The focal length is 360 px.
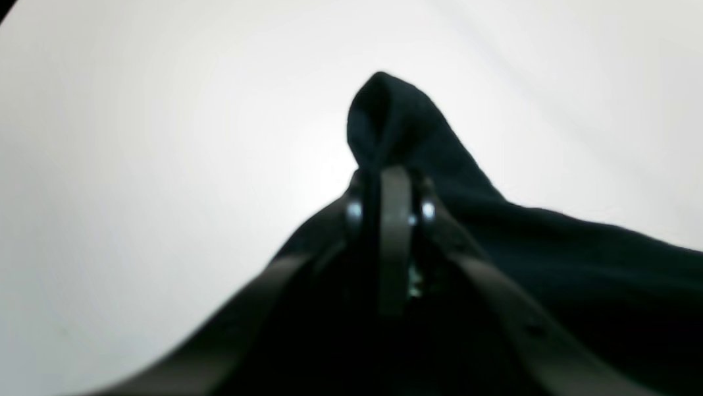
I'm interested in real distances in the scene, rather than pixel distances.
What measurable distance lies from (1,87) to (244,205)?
7.58 inches

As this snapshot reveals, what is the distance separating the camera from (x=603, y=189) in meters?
0.204

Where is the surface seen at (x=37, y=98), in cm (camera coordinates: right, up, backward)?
(-20.5, 6.5, -25.1)

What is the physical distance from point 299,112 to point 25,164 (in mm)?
169

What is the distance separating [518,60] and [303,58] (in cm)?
14.9

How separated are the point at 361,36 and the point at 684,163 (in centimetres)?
22.7

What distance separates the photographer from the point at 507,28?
256mm

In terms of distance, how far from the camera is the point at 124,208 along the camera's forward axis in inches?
8.55

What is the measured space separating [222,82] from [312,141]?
77mm

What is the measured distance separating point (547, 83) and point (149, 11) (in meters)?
0.288

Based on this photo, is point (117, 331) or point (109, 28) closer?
point (117, 331)

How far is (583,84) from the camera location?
9.22 inches

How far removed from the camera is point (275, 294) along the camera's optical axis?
0.069 meters

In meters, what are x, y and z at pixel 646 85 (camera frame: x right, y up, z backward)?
(0.203, 0.078, -0.231)

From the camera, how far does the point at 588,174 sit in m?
0.209

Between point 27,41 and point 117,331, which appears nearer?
point 117,331

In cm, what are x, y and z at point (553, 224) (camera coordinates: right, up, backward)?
(10.7, -1.4, -18.2)

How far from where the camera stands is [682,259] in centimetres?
17.4

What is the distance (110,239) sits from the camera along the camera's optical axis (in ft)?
0.690

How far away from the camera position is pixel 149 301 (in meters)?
0.195
